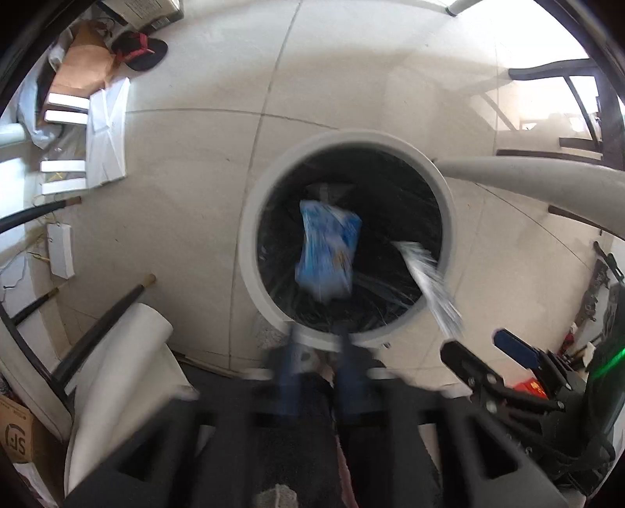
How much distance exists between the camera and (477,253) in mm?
572

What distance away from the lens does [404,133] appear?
0.47 metres

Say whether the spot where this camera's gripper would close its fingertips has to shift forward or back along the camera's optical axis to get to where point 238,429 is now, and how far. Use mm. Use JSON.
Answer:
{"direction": "back", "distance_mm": 77}

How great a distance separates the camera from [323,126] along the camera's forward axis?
1.516 feet

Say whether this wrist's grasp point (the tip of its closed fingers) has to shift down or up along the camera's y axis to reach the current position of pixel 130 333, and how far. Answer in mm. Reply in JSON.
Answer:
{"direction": "down", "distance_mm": 109}

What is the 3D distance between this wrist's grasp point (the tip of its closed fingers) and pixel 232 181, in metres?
0.45

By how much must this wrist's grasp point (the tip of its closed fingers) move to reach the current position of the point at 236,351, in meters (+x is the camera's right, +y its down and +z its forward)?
(-0.224, 0.210, 0.509)

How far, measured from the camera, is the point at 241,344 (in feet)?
2.08

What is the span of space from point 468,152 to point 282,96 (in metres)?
0.49

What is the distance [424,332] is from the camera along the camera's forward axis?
0.64 meters

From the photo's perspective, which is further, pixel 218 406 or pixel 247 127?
pixel 247 127

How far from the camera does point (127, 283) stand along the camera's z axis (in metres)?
0.54

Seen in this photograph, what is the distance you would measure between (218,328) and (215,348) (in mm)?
74

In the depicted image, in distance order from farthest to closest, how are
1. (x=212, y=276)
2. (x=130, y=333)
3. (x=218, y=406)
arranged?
(x=212, y=276) → (x=130, y=333) → (x=218, y=406)

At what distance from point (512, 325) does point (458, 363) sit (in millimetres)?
944

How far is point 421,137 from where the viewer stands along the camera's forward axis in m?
0.48

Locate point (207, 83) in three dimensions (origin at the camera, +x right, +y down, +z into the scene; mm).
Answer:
(-247, -426, 395)

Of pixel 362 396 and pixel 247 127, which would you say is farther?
pixel 247 127

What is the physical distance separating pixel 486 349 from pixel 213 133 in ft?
3.72

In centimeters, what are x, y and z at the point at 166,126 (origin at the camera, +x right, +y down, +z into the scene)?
(-35.0, -33.3, 41.9)

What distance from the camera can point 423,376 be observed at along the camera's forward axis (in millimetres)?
712

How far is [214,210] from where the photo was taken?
1.642ft

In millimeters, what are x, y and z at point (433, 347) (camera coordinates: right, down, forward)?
(384, 261, 673)

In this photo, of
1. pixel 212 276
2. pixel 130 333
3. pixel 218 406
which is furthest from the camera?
pixel 212 276

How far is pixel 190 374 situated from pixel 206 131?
601 millimetres

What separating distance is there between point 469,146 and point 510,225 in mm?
291

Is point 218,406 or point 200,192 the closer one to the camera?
point 218,406
